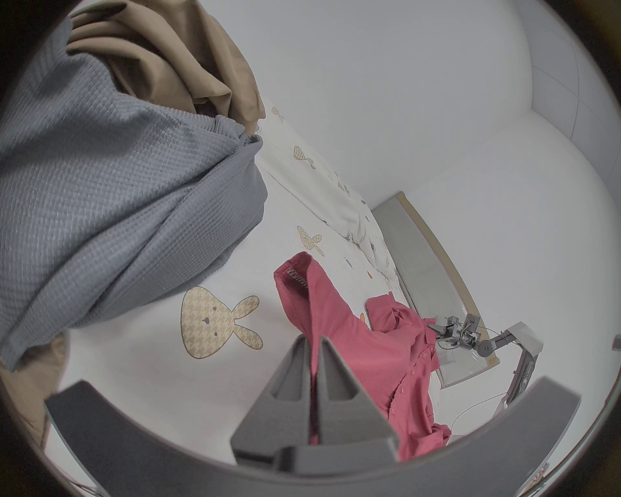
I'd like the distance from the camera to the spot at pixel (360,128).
approx. 30.4 inches
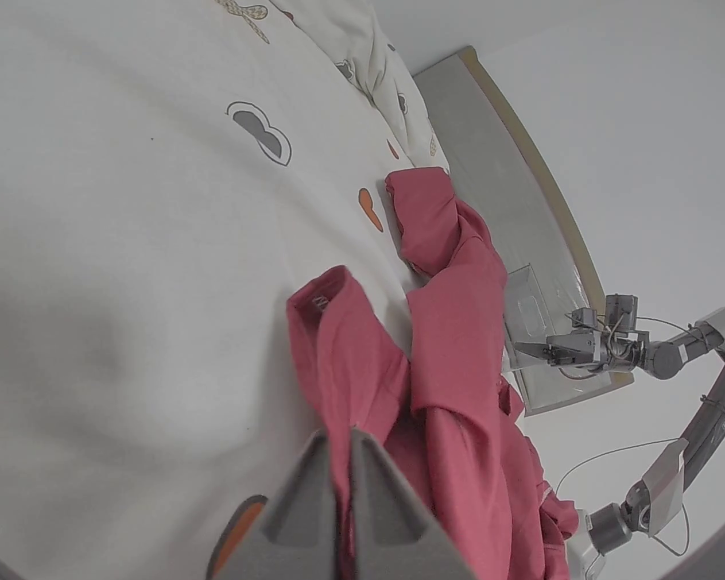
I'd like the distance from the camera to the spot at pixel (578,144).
approx. 38.7 inches
